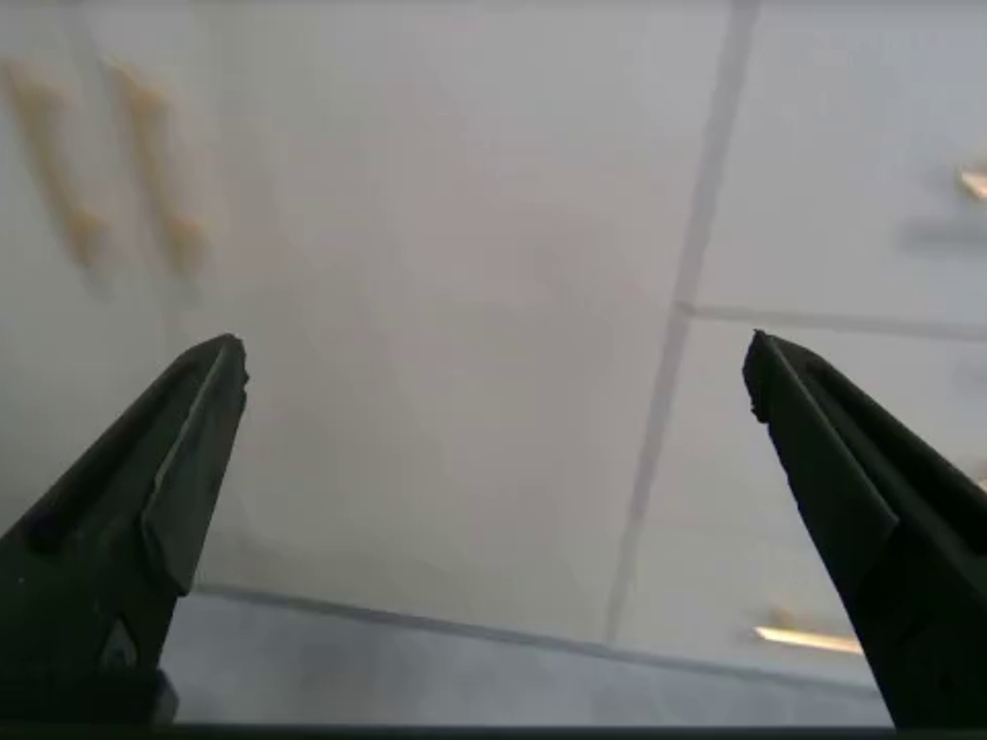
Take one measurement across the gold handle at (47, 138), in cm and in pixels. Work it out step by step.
Real span ≈ 16.1 cm
Edge pixels: (19, 64), (94, 258)
Apparent span = √((94 - 19)² + (258 - 64)²) = 208 px
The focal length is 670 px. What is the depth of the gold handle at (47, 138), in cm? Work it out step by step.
Depth = focal length · real span / apparent span = 670 · 16.1 / 208 = 51.9 cm
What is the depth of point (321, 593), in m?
0.883
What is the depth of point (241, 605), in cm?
87.6
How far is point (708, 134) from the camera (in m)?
0.443
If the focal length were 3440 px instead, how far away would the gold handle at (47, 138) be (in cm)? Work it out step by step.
Depth = focal length · real span / apparent span = 3440 · 16.1 / 208 = 266.3 cm
